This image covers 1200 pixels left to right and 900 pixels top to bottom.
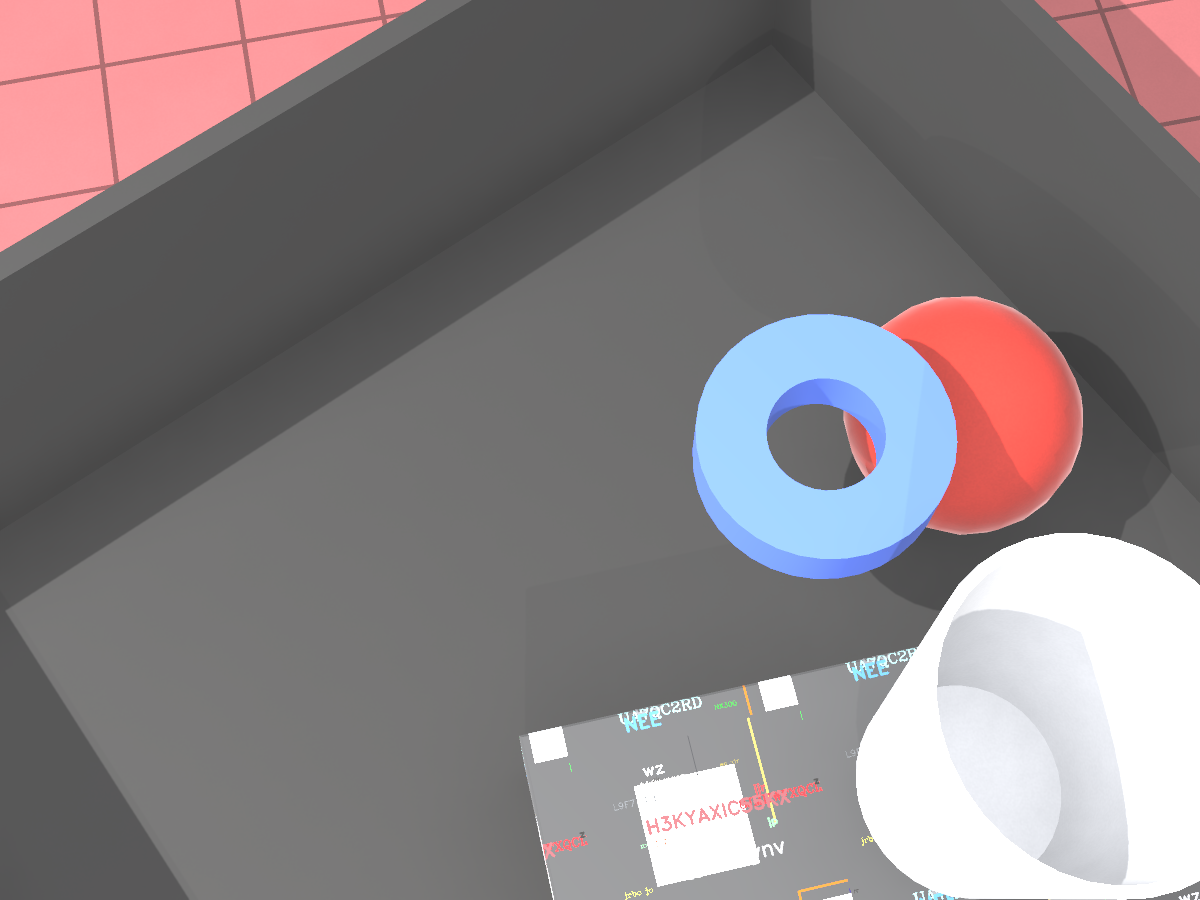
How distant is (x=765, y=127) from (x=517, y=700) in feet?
0.71

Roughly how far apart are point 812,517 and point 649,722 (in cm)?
7.5

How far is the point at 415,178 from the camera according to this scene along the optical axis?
0.57 metres

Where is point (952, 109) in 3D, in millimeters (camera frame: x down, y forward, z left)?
(-104, 569, -108)

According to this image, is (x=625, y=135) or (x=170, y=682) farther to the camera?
(x=625, y=135)

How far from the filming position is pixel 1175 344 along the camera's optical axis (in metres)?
0.54

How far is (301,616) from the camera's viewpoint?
0.57 m

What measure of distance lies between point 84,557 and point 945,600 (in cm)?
26.5

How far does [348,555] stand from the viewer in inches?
22.57

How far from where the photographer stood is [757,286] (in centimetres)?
61.0

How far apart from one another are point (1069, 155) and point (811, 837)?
0.20 meters

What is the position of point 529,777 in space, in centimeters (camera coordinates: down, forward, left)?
(9.0, 50.8, 1.9)

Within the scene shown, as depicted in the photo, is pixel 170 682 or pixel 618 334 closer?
pixel 170 682

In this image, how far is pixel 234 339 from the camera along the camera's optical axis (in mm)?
576

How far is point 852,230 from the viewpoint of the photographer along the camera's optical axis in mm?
618

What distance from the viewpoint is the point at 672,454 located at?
23.08 inches

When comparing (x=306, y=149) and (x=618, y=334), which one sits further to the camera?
(x=618, y=334)
